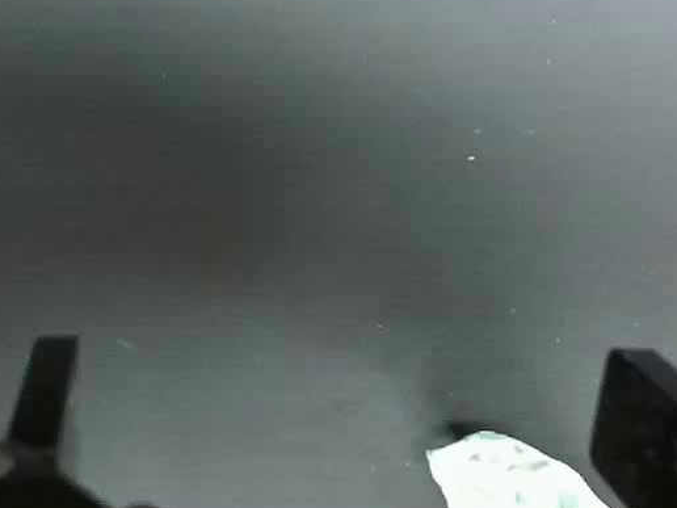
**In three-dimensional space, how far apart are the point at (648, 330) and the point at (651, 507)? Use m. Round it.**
Approx. 0.38 metres.

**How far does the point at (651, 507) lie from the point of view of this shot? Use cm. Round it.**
Approx. 15 centimetres.

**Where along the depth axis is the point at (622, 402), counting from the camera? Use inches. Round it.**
Approx. 6 inches.

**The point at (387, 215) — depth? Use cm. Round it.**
Approx. 48 centimetres.

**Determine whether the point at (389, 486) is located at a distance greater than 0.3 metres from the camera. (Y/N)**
Y.

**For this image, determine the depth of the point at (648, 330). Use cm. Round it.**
Approx. 52 centimetres.

